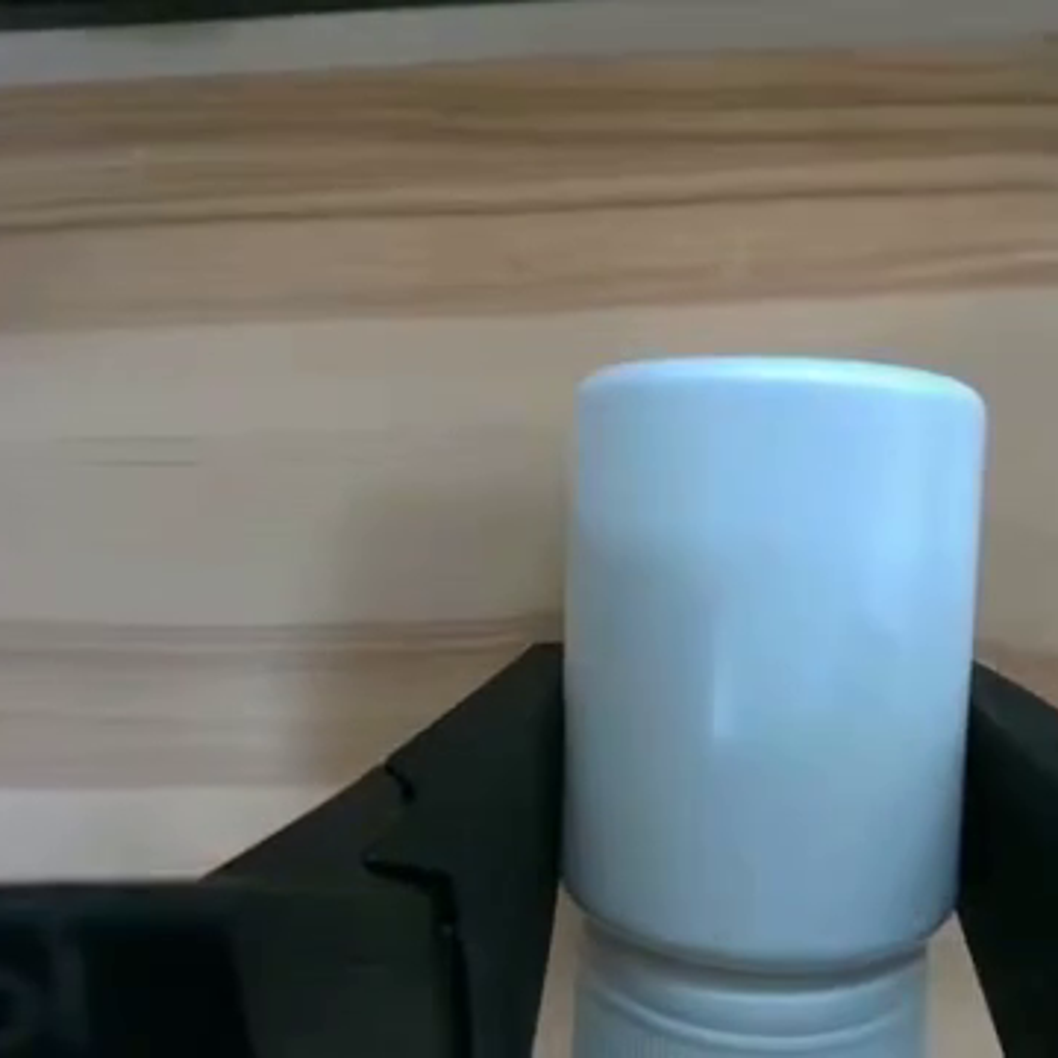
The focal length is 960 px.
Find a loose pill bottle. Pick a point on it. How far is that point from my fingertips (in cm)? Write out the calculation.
Where the fingertips would meet: at (761, 703), depth ≈ 11.0 cm
Loose pill bottle: at (777, 662), depth ≈ 7.9 cm
Forward = object depth - fingertip depth = 7.9 - 11.0 = -3.1 cm
Right of the fingertips ≈ -0.1 cm
Down from the fingertips ≈ -0.9 cm
Straight-line distance = sqrt(forward^2 + right^2 + down^2) = sqrt((-3.1)^2 + (-0.1)^2 + (-0.9)^2) = 3.2 cm
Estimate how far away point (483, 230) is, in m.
0.116
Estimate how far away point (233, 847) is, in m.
0.119
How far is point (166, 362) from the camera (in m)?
0.117
